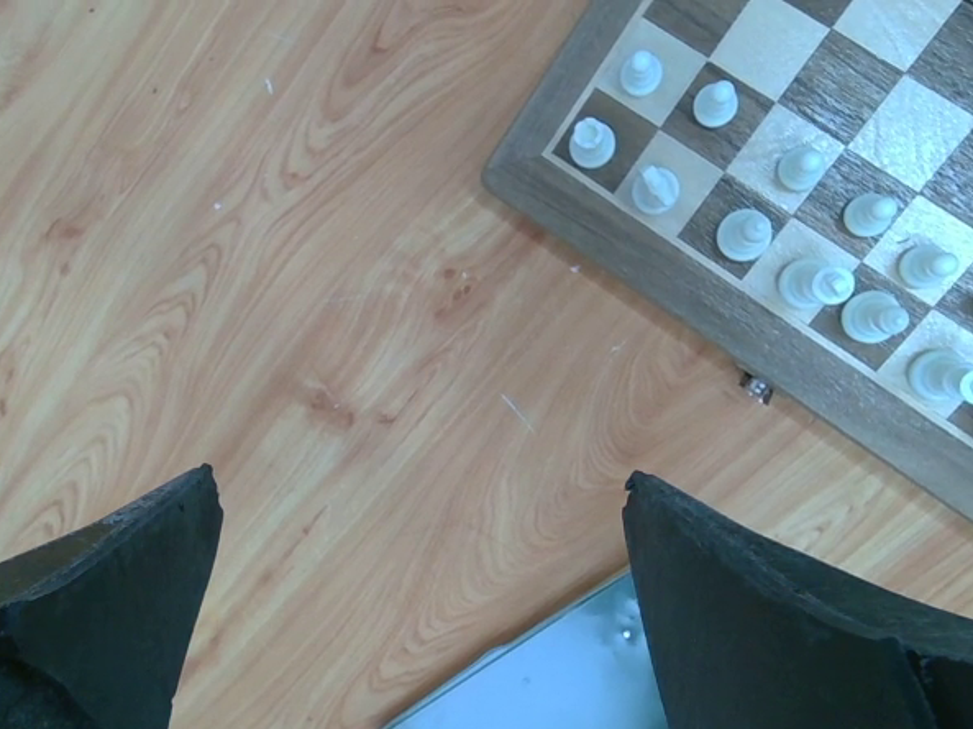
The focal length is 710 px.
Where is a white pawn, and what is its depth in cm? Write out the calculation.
Pixel: (877, 319)
Edges: (863, 293), (884, 341)
Size in pixels = √((884 - 863)² + (341 - 293)²) = 52 px
Physical size ≈ 1.9 cm
Distance = focal length × physical size / size in pixels = 710 × 1.9 / 52 = 25.9 cm
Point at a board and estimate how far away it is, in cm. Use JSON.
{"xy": [944, 102], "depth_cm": 25.2}
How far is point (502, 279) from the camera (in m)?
0.33
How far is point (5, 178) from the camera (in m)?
0.40
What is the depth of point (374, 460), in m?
0.36
